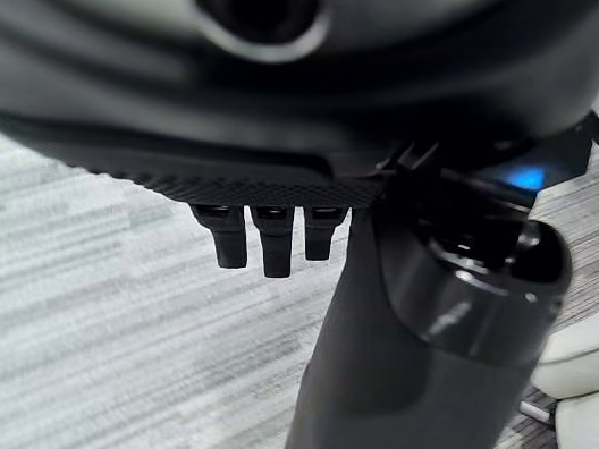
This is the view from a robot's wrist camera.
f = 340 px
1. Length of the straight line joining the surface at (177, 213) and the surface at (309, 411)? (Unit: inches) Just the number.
23.7
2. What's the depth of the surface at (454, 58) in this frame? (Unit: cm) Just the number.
4.8
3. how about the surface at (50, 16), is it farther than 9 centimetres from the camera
No.
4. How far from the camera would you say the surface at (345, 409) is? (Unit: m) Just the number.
0.067
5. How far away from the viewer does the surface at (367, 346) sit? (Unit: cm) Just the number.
6.1
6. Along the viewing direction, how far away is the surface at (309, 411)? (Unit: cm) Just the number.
7.9
